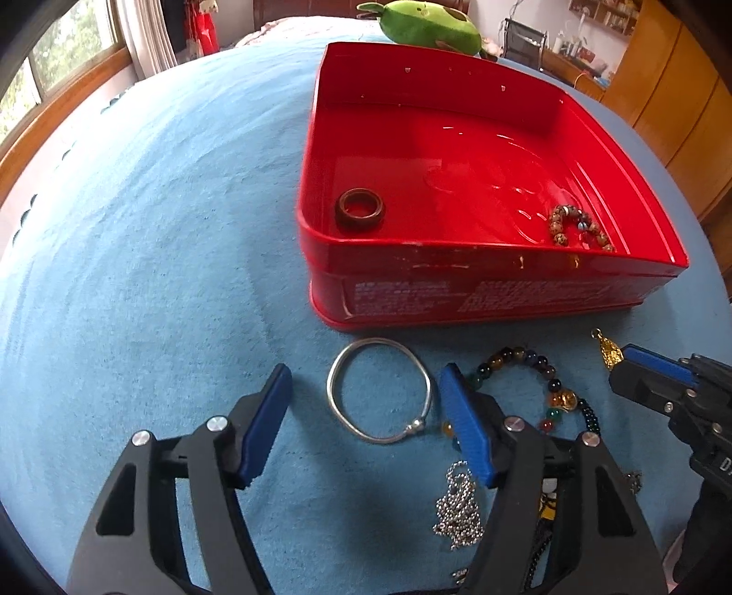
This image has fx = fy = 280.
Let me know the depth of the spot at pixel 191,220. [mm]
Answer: 130 mm
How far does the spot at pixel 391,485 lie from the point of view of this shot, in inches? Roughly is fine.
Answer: 3 in
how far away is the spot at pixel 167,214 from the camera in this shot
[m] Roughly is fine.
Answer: 0.13 m
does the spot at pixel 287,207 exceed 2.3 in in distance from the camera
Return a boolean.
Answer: true
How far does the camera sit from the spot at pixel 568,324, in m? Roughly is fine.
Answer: 0.12 m
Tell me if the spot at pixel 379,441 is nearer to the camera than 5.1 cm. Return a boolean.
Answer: false
